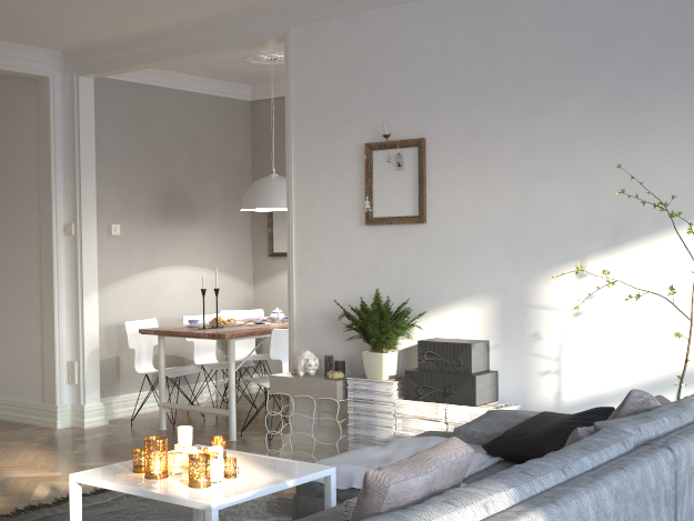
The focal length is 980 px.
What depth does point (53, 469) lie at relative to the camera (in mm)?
5809

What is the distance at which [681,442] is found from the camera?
3200mm

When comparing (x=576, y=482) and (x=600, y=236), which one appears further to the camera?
(x=600, y=236)

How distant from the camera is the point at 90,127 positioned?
23.8 feet

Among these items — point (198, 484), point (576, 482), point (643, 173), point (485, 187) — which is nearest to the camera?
point (576, 482)

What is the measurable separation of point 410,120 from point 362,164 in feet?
1.29

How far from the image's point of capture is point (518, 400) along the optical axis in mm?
5187

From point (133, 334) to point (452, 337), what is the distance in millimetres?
2961

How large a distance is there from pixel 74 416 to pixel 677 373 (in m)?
4.41

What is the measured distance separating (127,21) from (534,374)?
133 inches

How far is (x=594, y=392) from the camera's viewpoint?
4.95 metres

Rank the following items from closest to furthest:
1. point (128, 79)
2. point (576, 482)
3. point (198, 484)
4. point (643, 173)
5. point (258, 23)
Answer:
point (576, 482), point (198, 484), point (643, 173), point (258, 23), point (128, 79)

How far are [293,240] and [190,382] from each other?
9.13 feet

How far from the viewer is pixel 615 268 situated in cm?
488

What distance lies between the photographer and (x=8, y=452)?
248 inches

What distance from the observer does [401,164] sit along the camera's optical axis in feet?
18.3

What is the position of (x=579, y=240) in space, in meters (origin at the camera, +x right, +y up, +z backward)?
(1.14, 0.10, -4.99)

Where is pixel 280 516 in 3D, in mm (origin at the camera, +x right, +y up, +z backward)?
(-327, -1254, -4797)

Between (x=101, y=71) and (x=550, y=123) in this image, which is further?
(x=101, y=71)

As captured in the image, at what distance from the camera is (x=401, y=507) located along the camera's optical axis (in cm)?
230

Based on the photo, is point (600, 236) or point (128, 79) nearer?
point (600, 236)

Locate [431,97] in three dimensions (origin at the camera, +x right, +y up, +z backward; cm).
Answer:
(46, 89, -546)

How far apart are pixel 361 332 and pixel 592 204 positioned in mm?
1388
